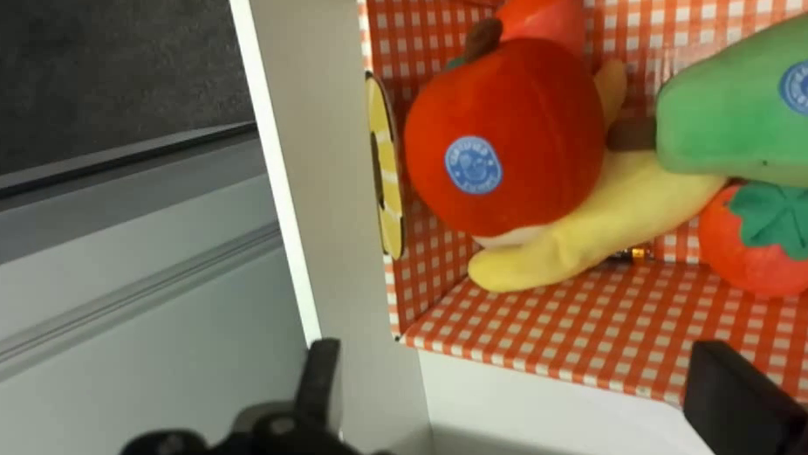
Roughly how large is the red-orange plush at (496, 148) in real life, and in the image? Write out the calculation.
Real size ≈ 7.6 cm
Edge pixels: (416, 190), (598, 95)
Size in the image = sqrt((598 - 416)^2 + (190 - 95)^2) = 205 px
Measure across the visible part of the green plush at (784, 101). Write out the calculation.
Real size ≈ 5.6 cm
Edge pixels: (776, 25), (793, 186)
Size in the image = sqrt((793 - 776)^2 + (186 - 25)^2) = 162 px
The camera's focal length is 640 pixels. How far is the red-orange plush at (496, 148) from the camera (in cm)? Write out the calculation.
Distance from the camera = focal length * real size / size in the image = 640 * 7.6 / 205 = 23.7 cm
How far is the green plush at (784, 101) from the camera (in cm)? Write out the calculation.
Distance from the camera = focal length * real size / size in the image = 640 * 5.6 / 162 = 22.1 cm
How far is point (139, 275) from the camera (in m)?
0.40
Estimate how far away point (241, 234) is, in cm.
47.0
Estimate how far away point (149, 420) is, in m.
0.41
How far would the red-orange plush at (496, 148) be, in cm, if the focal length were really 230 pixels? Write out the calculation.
Distance from the camera = focal length * real size / size in the image = 230 * 7.6 / 205 = 8.5 cm
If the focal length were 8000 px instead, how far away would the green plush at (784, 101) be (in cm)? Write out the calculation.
Distance from the camera = focal length * real size / size in the image = 8000 * 5.6 / 162 = 276.5 cm
